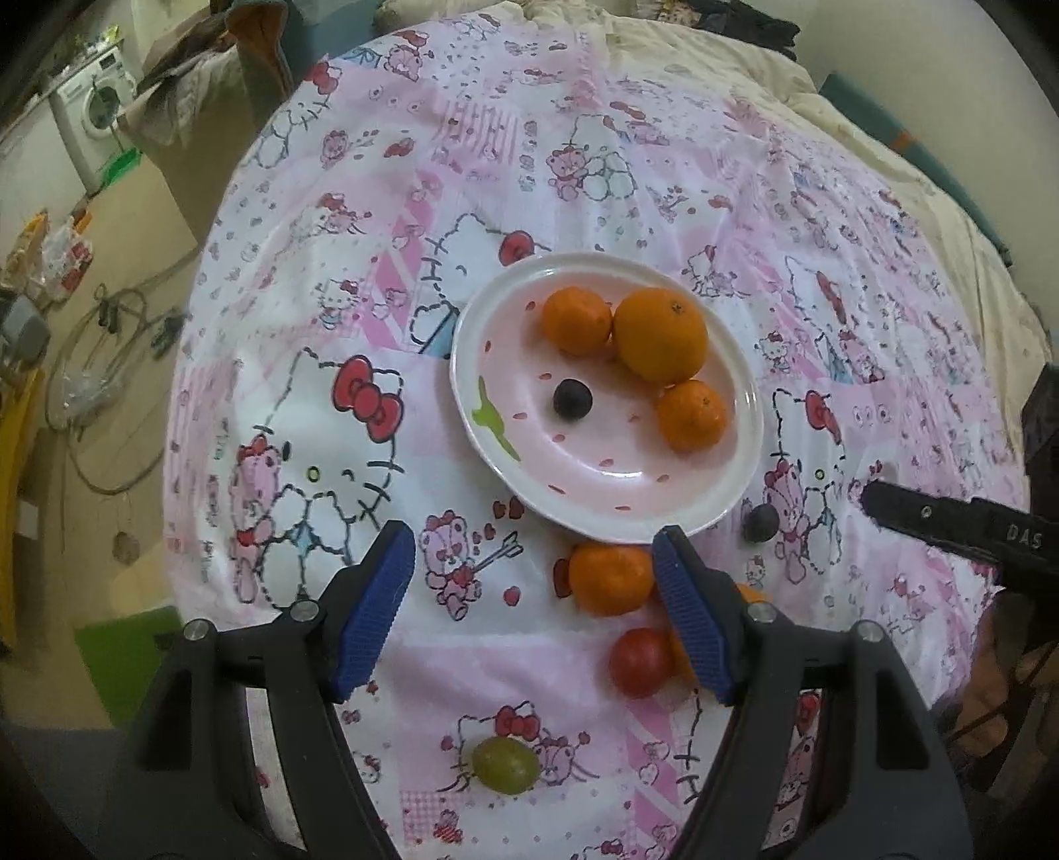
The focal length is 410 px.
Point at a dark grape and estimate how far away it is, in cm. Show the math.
Position in the image: (573, 399)
Edges: (560, 418), (583, 383)
Span in pixels = sqrt((583 - 560)**2 + (418 - 383)**2) = 42 px
Physical span ~ 2.4 cm
Depth = focal length * physical span / span in pixels = 410 * 2.4 / 42 = 23.4 cm
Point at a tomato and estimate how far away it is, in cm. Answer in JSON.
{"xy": [641, 663], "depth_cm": 17.3}
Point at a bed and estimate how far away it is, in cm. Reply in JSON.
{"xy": [464, 166], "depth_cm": 30.0}
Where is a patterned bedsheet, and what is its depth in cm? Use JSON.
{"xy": [464, 133], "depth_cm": 30.8}
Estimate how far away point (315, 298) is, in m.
0.21
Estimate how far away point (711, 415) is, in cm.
22.2
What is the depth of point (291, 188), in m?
0.26
